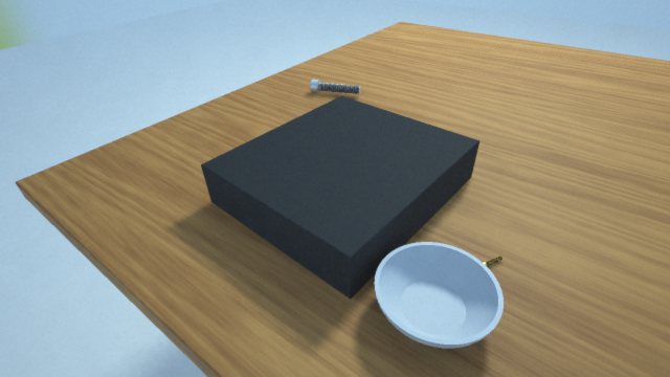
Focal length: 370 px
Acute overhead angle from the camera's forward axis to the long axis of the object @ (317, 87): 73 degrees
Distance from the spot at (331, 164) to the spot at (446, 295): 0.177 m
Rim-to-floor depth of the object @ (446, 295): 0.026 m
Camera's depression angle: 37 degrees
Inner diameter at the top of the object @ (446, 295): 0.094 m
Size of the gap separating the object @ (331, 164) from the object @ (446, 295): 0.010 m
